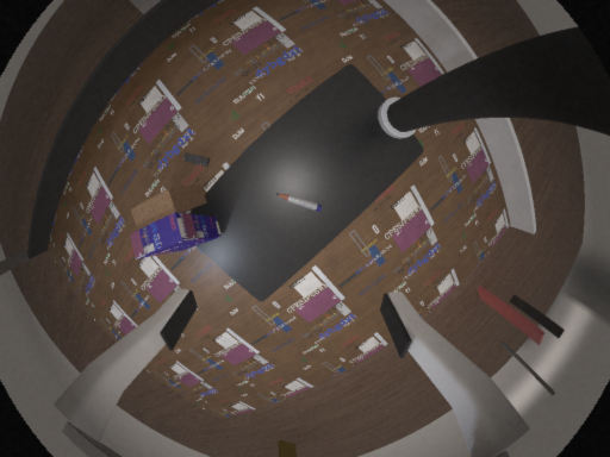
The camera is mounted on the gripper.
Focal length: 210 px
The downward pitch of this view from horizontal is 75 deg.
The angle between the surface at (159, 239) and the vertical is 75 deg.
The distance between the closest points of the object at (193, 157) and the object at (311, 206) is 15 centimetres.
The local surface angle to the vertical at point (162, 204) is 90 deg.
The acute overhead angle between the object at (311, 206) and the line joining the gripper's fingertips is 19 deg.
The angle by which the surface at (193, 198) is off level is 90 deg.
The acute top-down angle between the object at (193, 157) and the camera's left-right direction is 18 deg.
